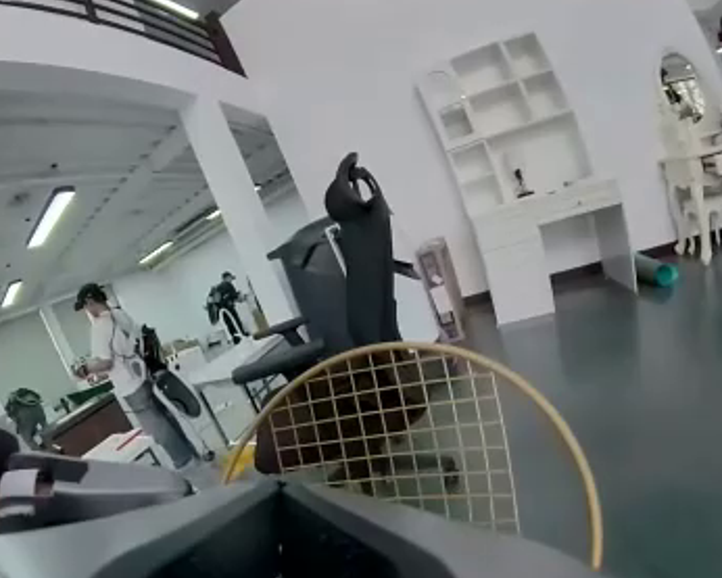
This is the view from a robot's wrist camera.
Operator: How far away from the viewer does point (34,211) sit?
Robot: ~2111 mm.
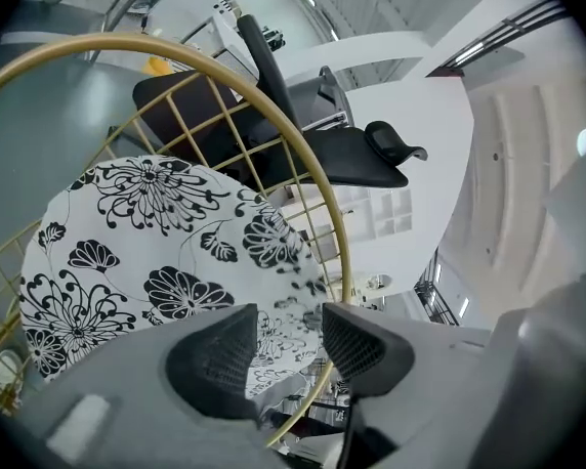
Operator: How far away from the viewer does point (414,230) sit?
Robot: ~2255 mm.
